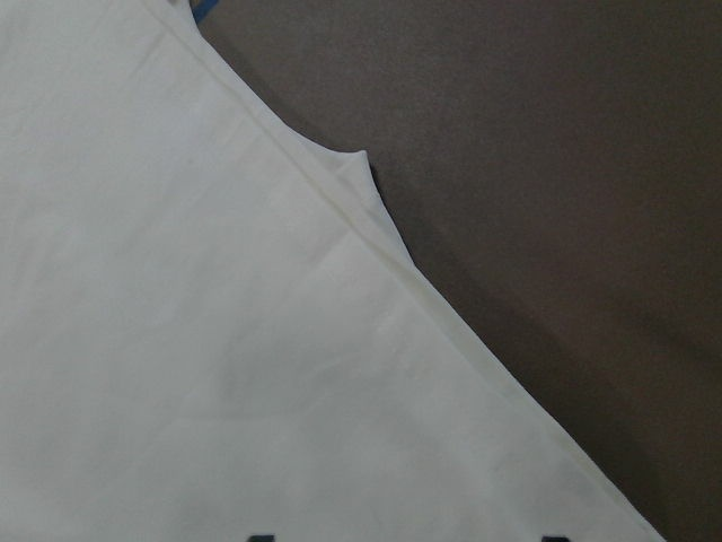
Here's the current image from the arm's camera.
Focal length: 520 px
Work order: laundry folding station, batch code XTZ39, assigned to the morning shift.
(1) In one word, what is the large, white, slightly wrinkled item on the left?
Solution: Fabric
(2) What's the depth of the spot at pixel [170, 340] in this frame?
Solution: 9.5 inches
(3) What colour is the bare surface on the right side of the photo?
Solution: The surface is dark brown.
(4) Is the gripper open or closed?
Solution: It looks open
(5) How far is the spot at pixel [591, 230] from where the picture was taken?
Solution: 7.5 inches
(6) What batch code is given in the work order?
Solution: XTZ39
